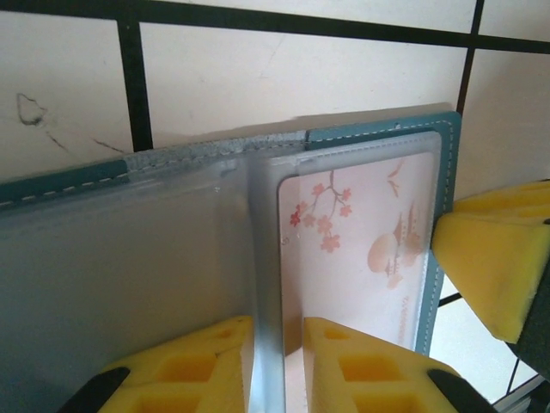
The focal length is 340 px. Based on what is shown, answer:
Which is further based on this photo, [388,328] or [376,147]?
[388,328]

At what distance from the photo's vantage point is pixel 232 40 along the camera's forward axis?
0.236 feet

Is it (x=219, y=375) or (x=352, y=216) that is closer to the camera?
(x=219, y=375)

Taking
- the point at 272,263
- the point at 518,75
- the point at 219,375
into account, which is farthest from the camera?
the point at 518,75

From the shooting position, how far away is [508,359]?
200 millimetres

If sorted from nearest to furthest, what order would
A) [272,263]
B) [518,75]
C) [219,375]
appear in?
[219,375]
[272,263]
[518,75]

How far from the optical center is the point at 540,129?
5.41 inches

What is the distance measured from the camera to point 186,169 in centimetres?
7.3

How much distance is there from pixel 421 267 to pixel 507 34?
82 mm

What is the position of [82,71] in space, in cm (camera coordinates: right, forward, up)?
(-3.5, 6.2, 2.5)

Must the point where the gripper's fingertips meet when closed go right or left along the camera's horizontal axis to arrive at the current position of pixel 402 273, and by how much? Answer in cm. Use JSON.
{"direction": "right", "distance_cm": 4.2}

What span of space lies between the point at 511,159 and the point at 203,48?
129 mm

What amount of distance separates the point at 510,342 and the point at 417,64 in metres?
0.079

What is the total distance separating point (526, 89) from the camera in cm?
12.5

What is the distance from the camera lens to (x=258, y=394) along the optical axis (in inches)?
3.99

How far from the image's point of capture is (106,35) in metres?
0.062

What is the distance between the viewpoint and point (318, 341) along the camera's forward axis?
75mm

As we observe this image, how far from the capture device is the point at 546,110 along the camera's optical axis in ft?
0.445

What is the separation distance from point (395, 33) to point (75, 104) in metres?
0.080

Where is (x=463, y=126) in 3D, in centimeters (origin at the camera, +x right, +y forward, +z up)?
(6.5, 11.5, 2.8)

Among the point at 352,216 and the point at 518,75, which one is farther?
the point at 518,75

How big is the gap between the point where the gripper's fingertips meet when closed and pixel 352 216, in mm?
38

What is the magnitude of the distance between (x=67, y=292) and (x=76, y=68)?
0.143 feet

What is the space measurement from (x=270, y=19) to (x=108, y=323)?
7.6cm

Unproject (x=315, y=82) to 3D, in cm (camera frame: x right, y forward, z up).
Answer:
(1.1, 8.4, 3.1)

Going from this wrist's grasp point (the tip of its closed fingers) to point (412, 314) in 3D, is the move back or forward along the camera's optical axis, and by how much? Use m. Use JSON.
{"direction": "forward", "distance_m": 0.032}

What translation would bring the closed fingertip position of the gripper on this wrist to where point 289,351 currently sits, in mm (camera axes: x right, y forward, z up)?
(3, 3, -7)
